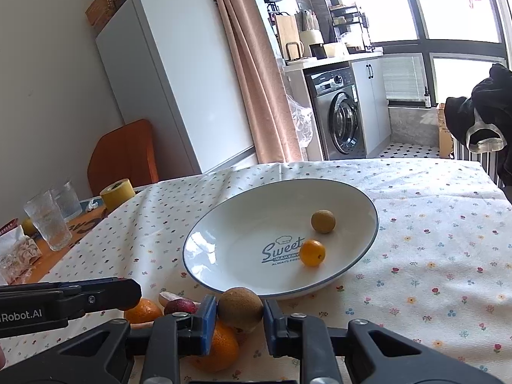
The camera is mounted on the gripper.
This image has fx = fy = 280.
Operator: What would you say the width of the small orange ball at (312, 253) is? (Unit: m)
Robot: About 0.025 meters
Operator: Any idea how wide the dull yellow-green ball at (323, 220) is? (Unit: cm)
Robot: About 2.7 centimeters
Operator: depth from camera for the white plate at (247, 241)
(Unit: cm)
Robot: About 33.8 centimeters
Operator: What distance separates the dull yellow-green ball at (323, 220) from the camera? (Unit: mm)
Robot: About 300 millimeters
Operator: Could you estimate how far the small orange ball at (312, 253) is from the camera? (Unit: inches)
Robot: About 10.3 inches
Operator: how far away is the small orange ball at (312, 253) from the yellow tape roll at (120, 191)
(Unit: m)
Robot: About 0.504 meters
